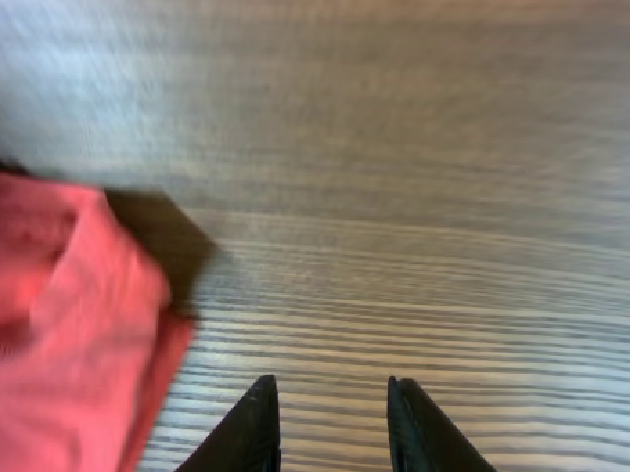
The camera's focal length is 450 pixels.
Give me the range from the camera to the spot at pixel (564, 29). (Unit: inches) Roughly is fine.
That's 7 inches.
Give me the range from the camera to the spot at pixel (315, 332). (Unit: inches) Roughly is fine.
That's 8 inches.
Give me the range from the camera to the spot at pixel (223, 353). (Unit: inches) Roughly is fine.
That's 9 inches.
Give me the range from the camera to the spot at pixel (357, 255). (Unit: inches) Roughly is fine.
That's 8 inches.
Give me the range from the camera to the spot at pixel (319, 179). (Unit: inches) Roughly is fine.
That's 8 inches.
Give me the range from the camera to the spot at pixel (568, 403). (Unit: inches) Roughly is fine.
That's 8 inches.
